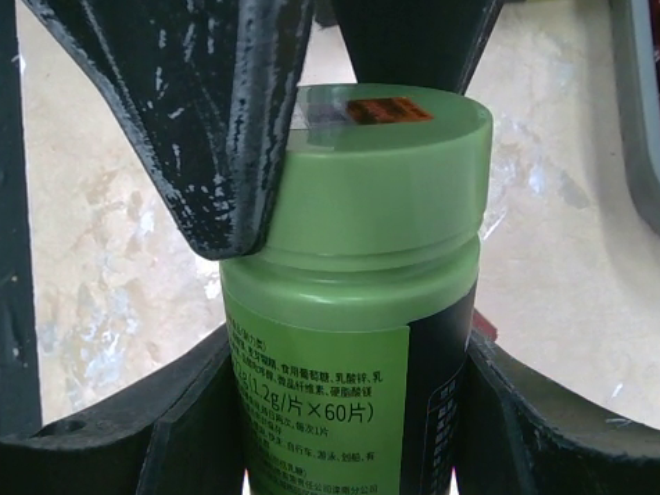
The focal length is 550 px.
| the surface at (118, 154) distance from the surface at (390, 444) | 30.4 cm |
| distance from camera to the surface at (284, 431) | 9.8 cm |
| nearest to cam (the surface at (355, 255)|the surface at (118, 154)) | The surface at (355, 255) |
| the surface at (585, 423) depth estimate | 7.7 cm |
| which farther the surface at (390, 444) or the surface at (255, 24) | The surface at (390, 444) |
| camera range to the surface at (115, 448) | 5.9 cm |
